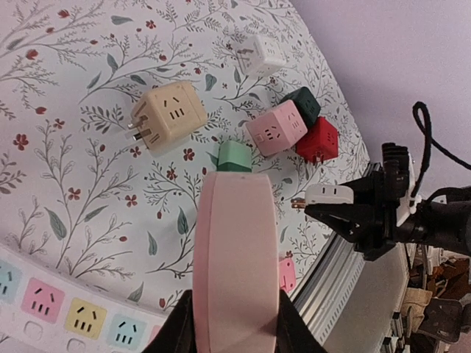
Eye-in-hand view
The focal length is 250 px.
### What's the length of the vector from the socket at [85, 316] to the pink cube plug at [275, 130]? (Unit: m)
About 0.32 meters

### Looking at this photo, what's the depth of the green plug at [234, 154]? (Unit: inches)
About 13 inches

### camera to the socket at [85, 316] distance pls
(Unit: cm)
About 17 centimeters

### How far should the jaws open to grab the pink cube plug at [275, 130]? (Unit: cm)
About 8 centimeters

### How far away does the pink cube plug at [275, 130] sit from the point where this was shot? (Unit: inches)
About 14 inches

